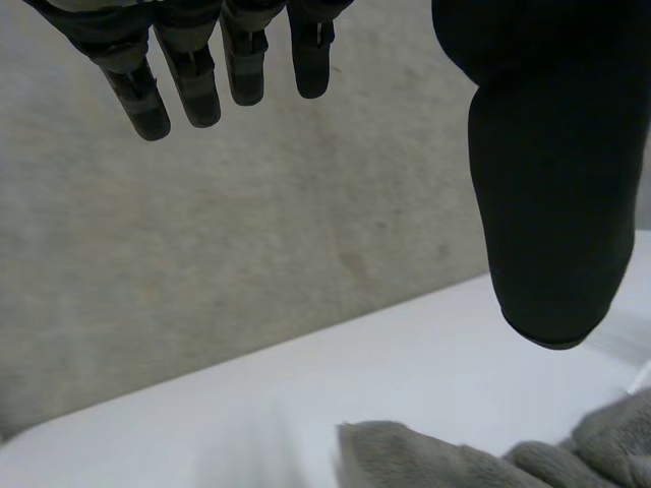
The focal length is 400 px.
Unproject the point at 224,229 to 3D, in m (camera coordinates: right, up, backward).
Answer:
(-0.163, 0.029, -0.637)

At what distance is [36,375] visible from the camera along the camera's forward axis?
1.948ft

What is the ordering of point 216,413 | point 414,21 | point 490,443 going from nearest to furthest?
point 490,443
point 216,413
point 414,21

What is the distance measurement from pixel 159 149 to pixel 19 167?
0.605 ft

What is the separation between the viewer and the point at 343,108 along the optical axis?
661mm

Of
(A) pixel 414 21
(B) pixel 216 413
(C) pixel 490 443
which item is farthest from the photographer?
(A) pixel 414 21

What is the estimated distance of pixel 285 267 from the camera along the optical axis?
67.4 cm

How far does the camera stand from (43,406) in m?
0.602

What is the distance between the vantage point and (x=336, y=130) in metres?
0.663

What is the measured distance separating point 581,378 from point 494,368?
89 mm

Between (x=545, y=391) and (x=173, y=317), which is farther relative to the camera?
(x=173, y=317)

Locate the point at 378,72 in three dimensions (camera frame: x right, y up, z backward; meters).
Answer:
(0.088, 0.294, -0.668)

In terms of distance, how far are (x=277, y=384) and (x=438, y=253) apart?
38.6 centimetres

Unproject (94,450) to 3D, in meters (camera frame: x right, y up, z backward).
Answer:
(-0.291, -0.255, -0.495)

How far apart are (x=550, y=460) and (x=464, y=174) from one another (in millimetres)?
533

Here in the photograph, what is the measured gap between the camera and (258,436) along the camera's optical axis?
1.485ft

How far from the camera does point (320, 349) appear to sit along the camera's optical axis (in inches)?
25.00

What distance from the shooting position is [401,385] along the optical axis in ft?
1.600

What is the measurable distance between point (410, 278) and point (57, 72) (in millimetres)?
636

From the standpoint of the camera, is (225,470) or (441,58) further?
(441,58)

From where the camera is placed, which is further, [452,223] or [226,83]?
[452,223]

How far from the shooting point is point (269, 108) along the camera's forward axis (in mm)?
628

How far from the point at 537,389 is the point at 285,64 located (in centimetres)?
56.5
